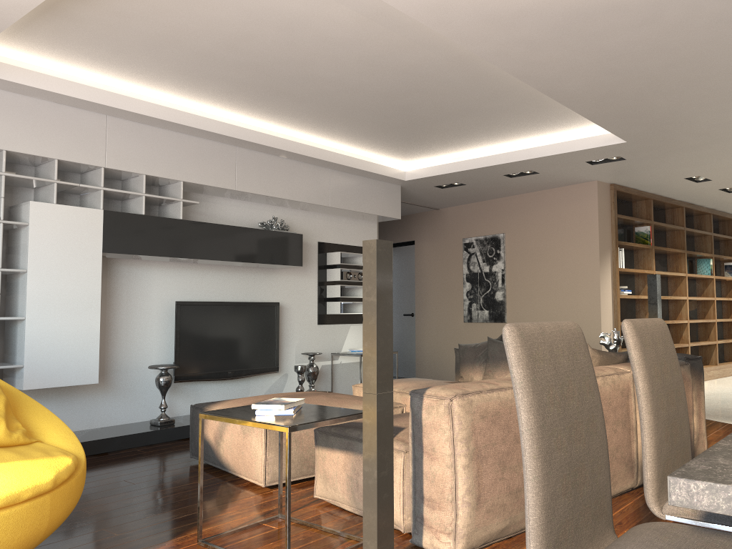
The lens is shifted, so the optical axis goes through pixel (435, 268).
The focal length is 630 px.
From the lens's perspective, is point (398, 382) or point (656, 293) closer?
point (656, 293)

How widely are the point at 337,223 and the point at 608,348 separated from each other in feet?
11.1

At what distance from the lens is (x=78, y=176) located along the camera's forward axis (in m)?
4.90

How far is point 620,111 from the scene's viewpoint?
4.77 m

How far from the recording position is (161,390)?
5062 mm

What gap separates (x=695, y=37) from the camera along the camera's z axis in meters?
3.49

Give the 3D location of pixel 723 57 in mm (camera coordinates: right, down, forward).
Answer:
(1725, -1261, 3764)

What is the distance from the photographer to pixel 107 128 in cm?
474

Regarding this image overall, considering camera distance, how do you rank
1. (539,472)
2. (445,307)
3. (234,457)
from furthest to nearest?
(445,307), (234,457), (539,472)

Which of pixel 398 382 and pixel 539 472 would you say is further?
pixel 398 382

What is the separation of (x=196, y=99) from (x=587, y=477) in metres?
4.55

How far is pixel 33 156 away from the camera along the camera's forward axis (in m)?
4.36

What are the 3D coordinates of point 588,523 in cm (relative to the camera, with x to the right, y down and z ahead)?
(35, 59, 144)

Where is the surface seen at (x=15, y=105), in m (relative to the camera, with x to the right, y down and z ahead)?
(-2.84, -1.10, 4.26)

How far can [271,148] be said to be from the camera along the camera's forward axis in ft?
18.8

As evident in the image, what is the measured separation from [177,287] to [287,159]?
5.20 ft

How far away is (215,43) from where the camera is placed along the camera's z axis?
12.9 feet

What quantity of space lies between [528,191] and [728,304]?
4382mm

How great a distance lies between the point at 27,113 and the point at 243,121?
5.51 ft

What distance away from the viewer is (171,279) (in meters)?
5.50

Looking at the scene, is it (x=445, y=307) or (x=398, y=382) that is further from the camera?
(x=445, y=307)

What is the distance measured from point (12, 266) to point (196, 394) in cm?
186

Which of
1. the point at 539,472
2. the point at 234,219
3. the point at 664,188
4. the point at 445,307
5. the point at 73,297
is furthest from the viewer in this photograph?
the point at 445,307
